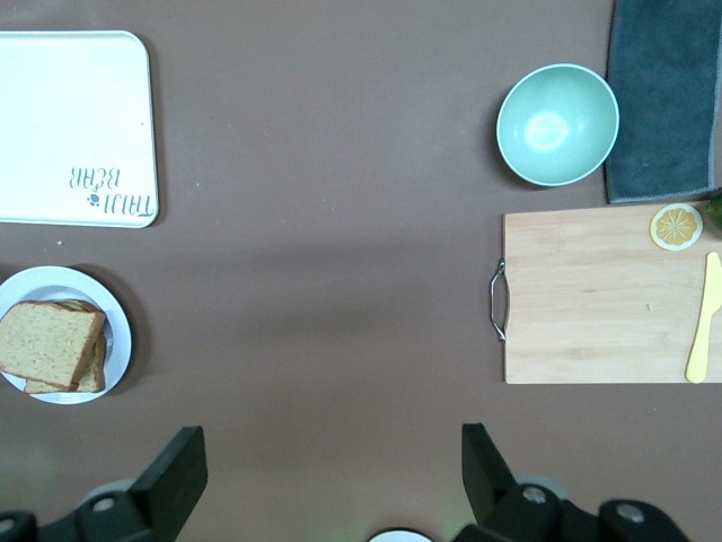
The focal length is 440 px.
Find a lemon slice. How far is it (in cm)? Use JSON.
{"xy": [675, 228], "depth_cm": 53.7}
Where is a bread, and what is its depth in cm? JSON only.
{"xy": [49, 338], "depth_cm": 63.2}
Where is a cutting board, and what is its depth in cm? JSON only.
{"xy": [605, 302], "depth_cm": 56.8}
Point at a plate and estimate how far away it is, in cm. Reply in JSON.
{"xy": [49, 282], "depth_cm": 65.3}
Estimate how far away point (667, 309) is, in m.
0.559
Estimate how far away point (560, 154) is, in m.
0.537
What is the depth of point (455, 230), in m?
0.585
